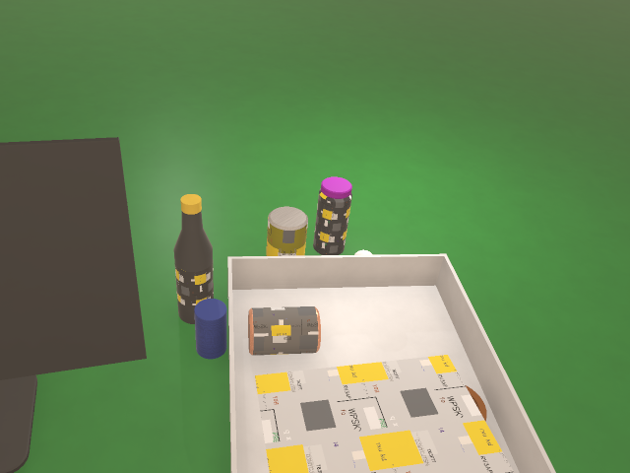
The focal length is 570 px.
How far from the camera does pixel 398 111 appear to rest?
5.729 feet

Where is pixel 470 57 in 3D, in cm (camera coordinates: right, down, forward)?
(60.4, -69.6, 222.6)

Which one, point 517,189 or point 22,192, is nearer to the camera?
point 22,192

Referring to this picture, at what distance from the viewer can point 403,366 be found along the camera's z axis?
854 mm

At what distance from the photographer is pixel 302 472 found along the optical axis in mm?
690

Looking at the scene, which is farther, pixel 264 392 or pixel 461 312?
pixel 461 312

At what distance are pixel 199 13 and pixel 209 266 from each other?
70.42 inches

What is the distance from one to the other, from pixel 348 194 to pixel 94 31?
1.50 meters

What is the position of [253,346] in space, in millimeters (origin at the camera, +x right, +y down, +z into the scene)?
(-94, 168, 874)

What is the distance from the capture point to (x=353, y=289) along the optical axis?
1.07m

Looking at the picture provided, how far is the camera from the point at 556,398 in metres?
0.90

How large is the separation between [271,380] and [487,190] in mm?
833

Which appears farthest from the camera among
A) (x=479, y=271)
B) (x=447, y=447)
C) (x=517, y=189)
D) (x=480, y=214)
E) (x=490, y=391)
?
(x=517, y=189)

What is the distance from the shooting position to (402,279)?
3.525 feet

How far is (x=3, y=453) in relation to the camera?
737mm

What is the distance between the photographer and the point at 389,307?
1.03m

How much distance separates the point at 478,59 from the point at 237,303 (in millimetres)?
1643
